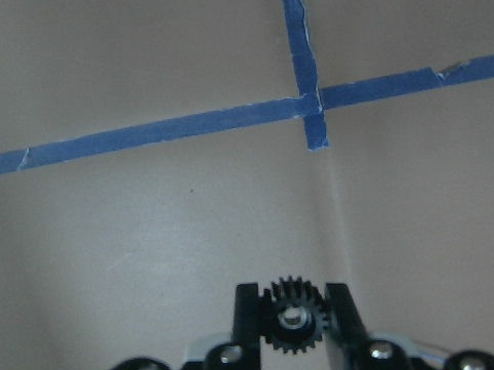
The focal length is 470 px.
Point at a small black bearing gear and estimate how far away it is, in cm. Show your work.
Pixel: (293, 307)
Endpoints: (293, 279), (296, 352)
Size in pixels = sqrt((296 - 293)**2 + (352 - 279)**2) = 73 px
Actual size ~ 2.2 cm
Distance = focal length * actual size / size in pixels = 470 * 2.2 / 73 = 14.2 cm
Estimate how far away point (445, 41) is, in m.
0.205
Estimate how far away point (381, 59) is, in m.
0.208
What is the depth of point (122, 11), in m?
0.207
